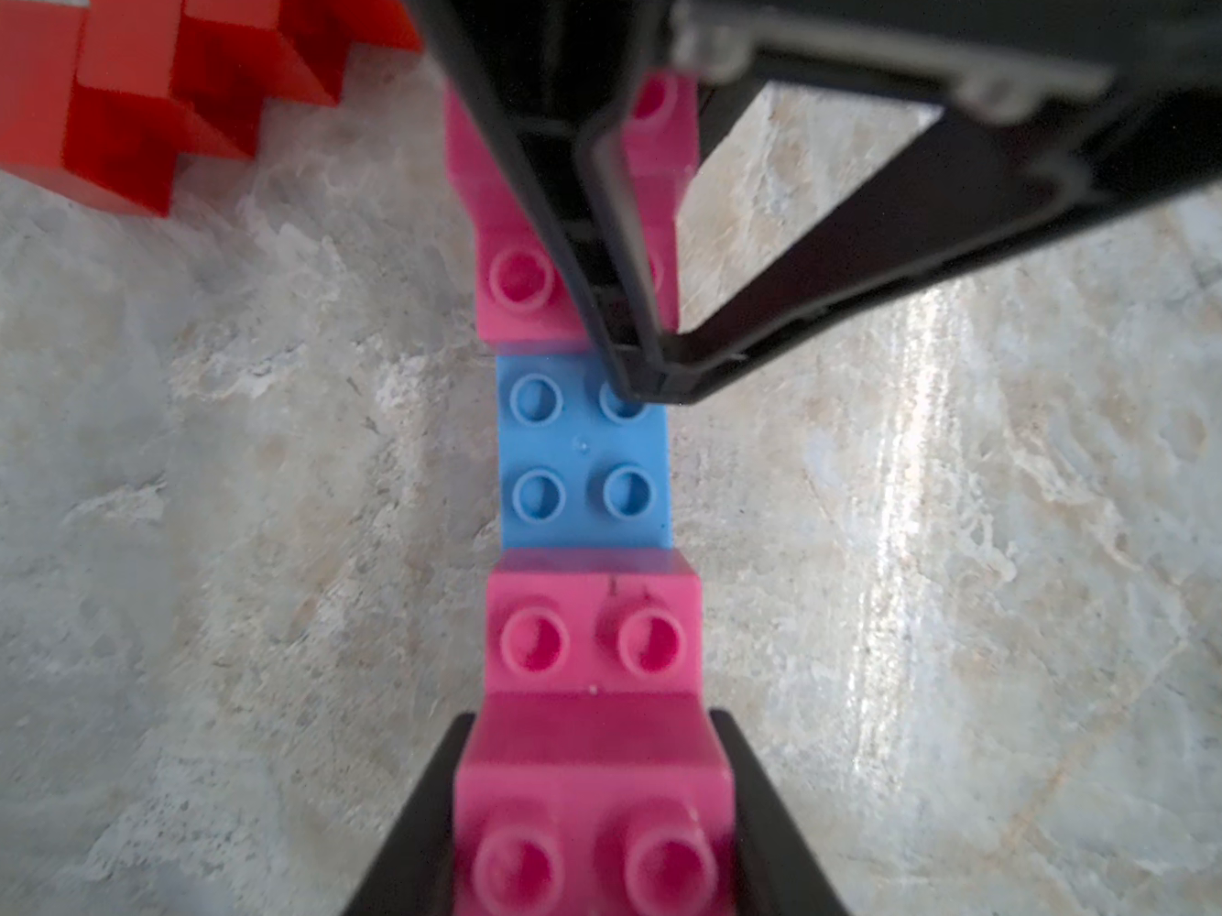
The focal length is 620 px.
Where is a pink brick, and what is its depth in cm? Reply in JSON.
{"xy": [596, 782], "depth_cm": 7.0}
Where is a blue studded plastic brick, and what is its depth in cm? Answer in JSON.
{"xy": [583, 442], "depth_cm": 10.9}
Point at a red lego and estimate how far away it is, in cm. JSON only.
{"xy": [47, 130], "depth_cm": 12.4}
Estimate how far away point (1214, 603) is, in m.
0.15
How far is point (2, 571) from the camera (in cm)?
15.1
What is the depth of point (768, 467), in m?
0.15
